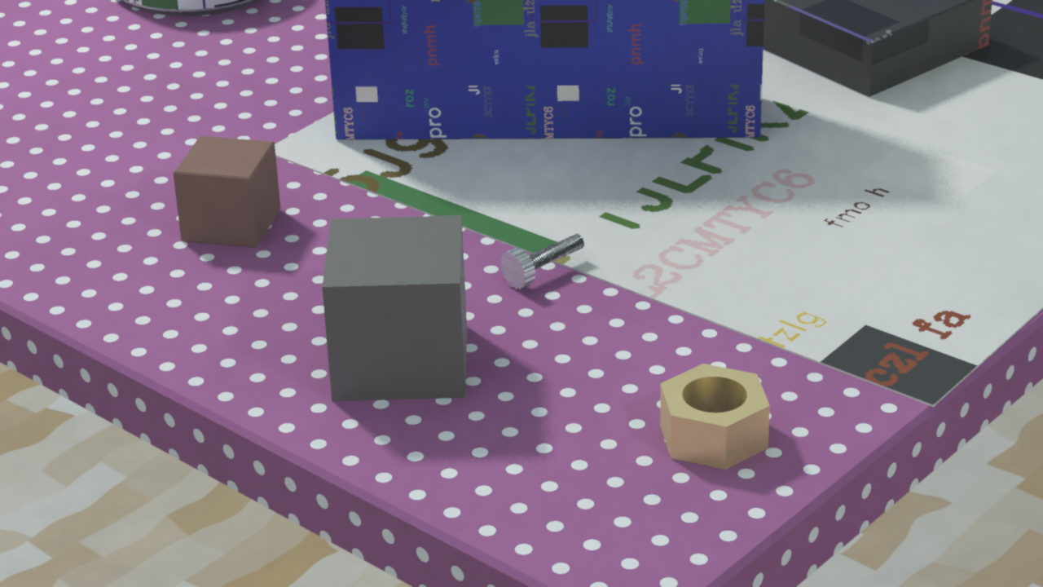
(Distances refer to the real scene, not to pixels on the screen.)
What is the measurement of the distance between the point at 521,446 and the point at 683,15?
0.745ft

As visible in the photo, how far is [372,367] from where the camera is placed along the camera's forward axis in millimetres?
774

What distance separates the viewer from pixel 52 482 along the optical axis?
2.178m

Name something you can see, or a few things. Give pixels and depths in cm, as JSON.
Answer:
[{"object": "bolt", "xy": [526, 263], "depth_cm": 83.1}, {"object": "block", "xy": [395, 308], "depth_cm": 76.2}]

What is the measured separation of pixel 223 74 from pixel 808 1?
0.828 feet

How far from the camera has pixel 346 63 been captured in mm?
923

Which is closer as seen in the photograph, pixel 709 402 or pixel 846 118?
pixel 709 402

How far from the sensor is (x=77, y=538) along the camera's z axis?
210.3 centimetres

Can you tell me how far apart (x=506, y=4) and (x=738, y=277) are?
0.151 m

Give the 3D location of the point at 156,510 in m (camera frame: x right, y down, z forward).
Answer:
(-0.336, 0.200, 2.136)

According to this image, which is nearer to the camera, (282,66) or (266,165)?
(266,165)

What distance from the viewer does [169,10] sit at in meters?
1.046

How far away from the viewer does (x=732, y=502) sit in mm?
727

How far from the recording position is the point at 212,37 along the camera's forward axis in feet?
3.383

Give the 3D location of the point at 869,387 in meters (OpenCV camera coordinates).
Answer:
(0.117, 0.032, 0.779)

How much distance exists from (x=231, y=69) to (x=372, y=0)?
11.7 centimetres

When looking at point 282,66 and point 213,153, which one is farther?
point 282,66

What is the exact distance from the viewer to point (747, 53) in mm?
913
